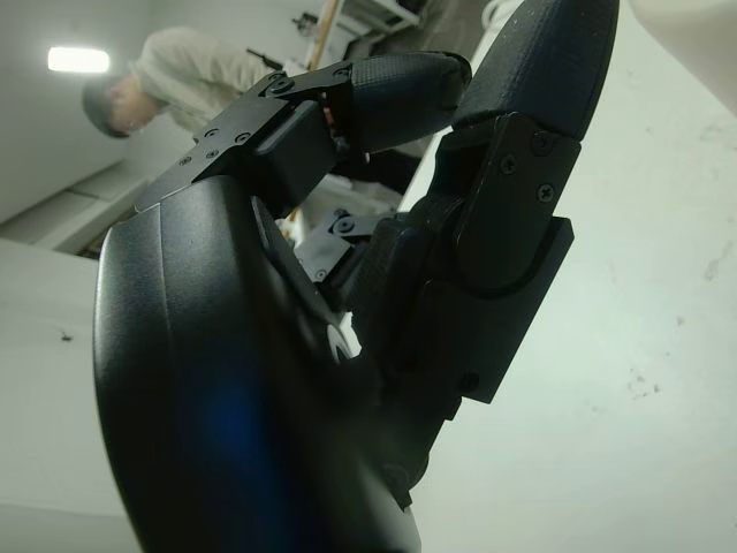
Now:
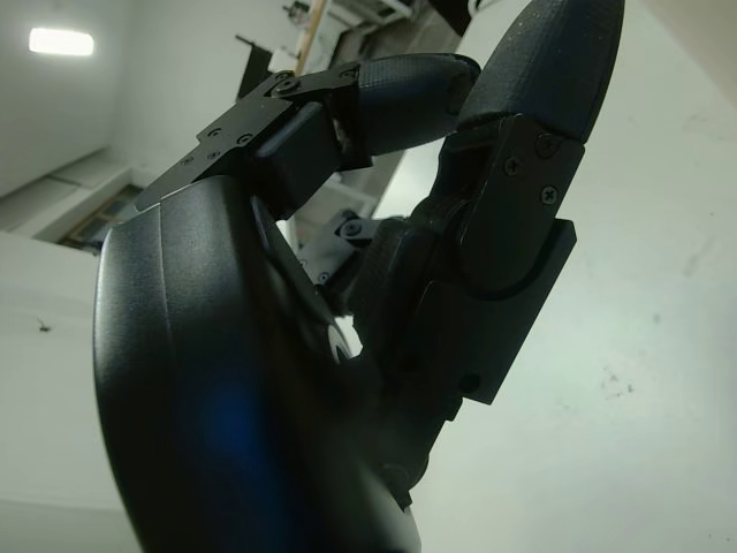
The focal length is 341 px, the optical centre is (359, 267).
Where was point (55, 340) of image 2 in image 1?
[77, 349]
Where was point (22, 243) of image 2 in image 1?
[41, 255]
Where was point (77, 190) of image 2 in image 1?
[96, 203]
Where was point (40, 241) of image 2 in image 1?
[60, 253]
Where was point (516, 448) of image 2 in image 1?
[544, 449]
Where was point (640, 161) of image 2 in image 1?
[659, 170]
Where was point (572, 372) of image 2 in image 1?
[598, 374]
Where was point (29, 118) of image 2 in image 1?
[48, 134]
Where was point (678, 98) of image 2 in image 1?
[694, 109]
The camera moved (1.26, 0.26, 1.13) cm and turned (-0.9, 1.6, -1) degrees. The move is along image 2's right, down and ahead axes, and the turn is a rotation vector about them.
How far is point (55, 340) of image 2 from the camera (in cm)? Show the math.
Same point in image 1: (77, 349)
Lens distortion: small
With the camera's turn undone = (77, 349) rotated by (0.9, -1.6, 1) degrees = (60, 340)
Disparity in x = 60 - 55 = 5 px, too small to triangulate
Estimated depth ≈ 148.3 cm
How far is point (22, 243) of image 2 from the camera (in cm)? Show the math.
Same point in image 1: (41, 255)
Lens distortion: small
With the camera's turn undone = (41, 255) rotated by (0.9, -1.6, 1) degrees = (23, 243)
Disparity in x = 23 - 22 = 1 px, too small to triangulate
Estimated depth ≈ 167.3 cm
